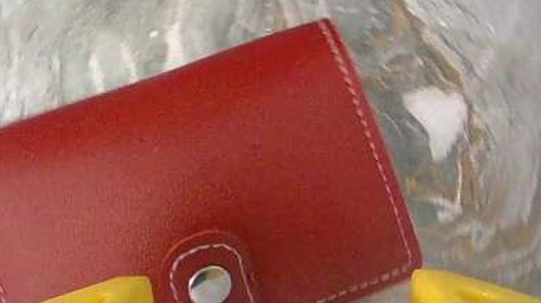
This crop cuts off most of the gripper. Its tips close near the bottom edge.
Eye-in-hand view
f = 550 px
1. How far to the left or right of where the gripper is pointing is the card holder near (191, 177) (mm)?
Estimate: 22 millimetres left.
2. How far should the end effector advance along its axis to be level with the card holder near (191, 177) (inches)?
About 1.8 inches, forward only.
